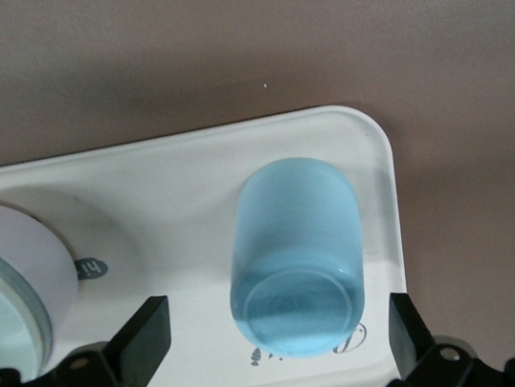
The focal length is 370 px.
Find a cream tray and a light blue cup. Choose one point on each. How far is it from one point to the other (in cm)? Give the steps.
Cream tray: at (186, 185), depth ≈ 22.4 cm
Light blue cup: at (300, 257), depth ≈ 14.9 cm
Offset across the image ≈ 7.4 cm
Depth offset = 22.4 − 14.9 = 7.5 cm
Total distance = √(offset across the image² + depth offset²) = √(7.4² + 7.5²) = 10.5 cm
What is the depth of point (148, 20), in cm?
19.2
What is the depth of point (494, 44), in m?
0.204
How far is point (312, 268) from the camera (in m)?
0.147
